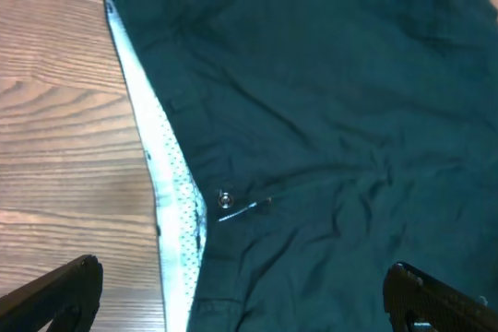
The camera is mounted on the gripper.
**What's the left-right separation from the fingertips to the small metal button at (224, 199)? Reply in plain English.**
From here, 0.023 m left.

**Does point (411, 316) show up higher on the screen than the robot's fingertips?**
No.

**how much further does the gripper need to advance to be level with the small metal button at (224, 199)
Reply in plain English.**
Roughly 0.204 m ahead of the tips.

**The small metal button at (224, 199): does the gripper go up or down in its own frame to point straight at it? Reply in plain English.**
Move down.

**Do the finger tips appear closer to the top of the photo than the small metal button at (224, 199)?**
No.

